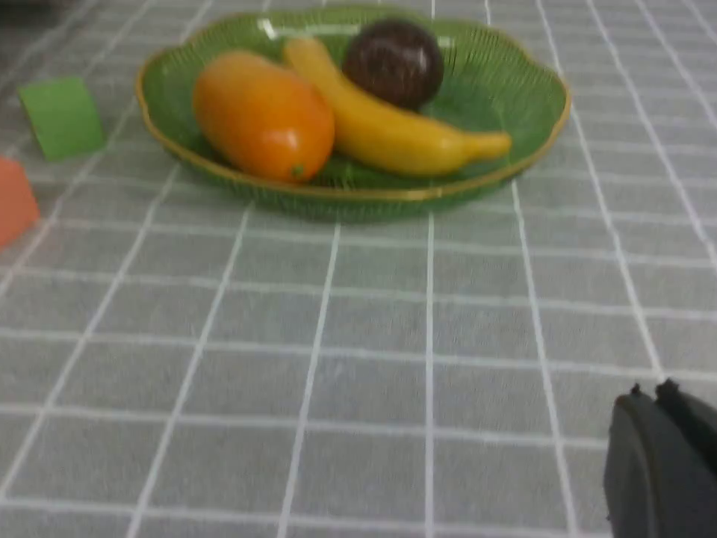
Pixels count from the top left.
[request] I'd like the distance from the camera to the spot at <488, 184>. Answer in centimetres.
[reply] 33.8 cm
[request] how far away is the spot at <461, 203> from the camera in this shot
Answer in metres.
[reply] 0.363 m
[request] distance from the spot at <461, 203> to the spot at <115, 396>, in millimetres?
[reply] 197 mm
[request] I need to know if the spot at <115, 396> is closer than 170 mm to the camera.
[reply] no
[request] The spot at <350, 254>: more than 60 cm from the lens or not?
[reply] no
